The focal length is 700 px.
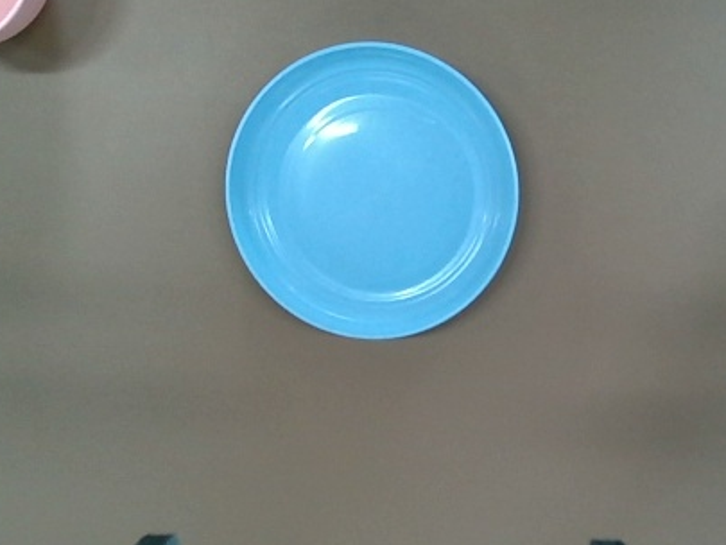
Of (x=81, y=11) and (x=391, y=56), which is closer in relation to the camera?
(x=391, y=56)

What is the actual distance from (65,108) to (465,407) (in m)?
0.362

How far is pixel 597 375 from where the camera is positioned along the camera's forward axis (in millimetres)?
490

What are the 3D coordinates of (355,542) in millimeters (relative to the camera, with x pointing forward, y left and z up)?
(541, 5, -213)

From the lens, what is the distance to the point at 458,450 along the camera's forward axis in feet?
1.693

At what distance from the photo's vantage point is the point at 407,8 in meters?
0.475

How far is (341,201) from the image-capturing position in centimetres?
49.6

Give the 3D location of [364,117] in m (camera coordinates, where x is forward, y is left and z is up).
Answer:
(0.484, -0.002, 0.106)

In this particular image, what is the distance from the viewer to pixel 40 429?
57.1 centimetres

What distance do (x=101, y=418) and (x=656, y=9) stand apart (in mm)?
505

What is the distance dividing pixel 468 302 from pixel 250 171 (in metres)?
0.176

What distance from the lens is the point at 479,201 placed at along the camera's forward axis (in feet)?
1.564

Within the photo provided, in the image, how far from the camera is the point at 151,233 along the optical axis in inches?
20.88

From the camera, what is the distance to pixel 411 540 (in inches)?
21.00

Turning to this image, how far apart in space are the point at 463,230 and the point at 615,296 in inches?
4.69

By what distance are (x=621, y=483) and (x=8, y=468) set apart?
0.486 m

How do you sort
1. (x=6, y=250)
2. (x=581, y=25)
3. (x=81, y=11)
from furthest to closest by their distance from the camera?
(x=6, y=250) → (x=81, y=11) → (x=581, y=25)

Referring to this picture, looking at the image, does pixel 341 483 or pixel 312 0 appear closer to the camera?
pixel 312 0

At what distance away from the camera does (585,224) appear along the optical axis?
0.476 metres

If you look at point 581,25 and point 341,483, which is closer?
point 581,25

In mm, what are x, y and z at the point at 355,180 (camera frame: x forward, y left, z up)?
(492, 4, 64)

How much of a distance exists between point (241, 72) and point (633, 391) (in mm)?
361

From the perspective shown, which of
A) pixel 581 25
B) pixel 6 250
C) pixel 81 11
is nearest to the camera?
pixel 581 25
